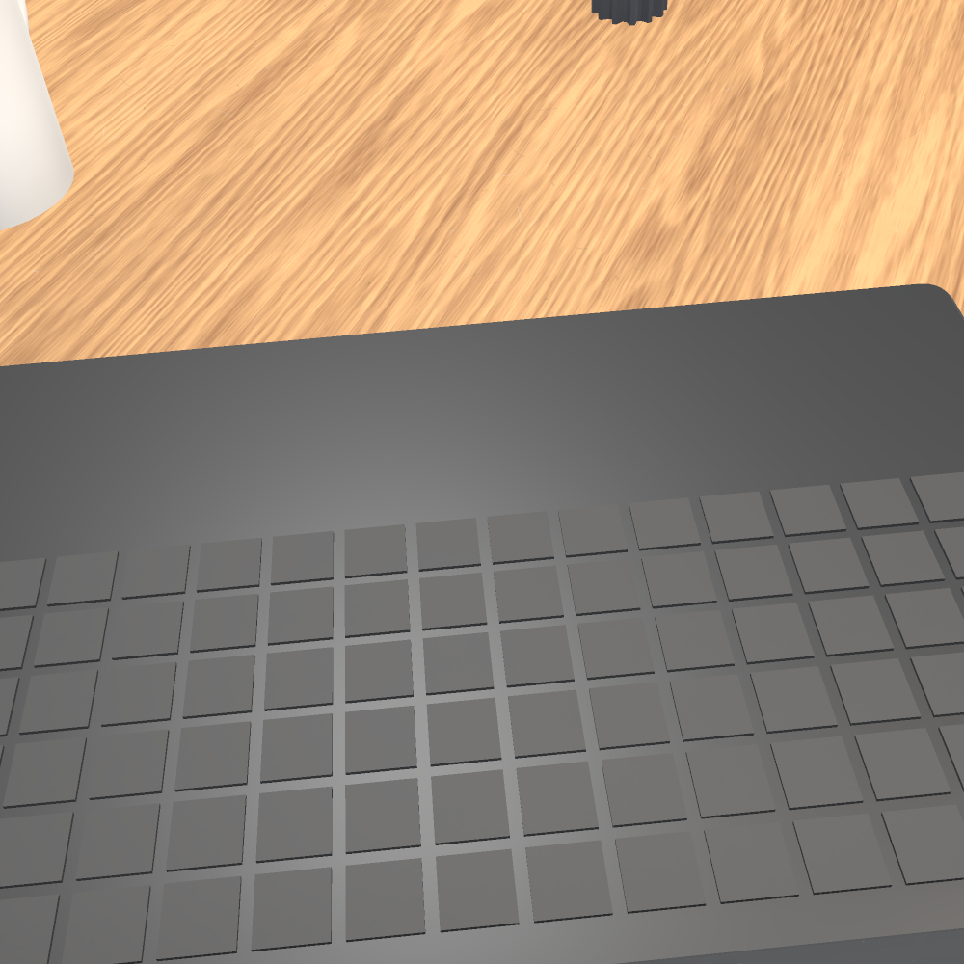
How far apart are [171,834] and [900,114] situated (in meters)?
0.389

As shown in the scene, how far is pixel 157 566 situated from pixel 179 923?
9.8 centimetres

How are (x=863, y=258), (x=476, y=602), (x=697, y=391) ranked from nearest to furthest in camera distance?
1. (x=476, y=602)
2. (x=697, y=391)
3. (x=863, y=258)

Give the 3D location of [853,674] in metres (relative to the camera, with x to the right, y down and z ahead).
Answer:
(0.086, 0.045, 0.278)

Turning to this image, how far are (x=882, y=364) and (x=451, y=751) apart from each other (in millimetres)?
179

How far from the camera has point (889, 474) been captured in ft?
1.058

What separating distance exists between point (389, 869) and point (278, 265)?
9.49 inches

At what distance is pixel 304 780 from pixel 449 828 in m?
0.035

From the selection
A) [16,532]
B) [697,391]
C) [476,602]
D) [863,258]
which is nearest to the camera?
[476,602]

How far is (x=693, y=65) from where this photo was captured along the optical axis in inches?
20.13

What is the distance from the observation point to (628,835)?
0.253m

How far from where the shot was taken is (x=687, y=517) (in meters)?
0.314

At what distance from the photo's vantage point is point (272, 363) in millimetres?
368

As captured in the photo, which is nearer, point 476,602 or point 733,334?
point 476,602

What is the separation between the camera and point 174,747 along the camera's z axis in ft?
0.899

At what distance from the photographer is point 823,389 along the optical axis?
0.347m

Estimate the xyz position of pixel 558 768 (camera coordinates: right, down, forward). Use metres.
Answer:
(0.017, 0.063, 0.264)

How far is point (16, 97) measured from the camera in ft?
1.400

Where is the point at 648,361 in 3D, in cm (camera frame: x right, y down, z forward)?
(5.0, -3.6, 36.0)

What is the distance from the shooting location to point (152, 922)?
24.5cm

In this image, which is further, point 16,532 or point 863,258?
point 863,258

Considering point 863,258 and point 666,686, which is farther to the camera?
point 863,258

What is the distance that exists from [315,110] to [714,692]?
0.327 m
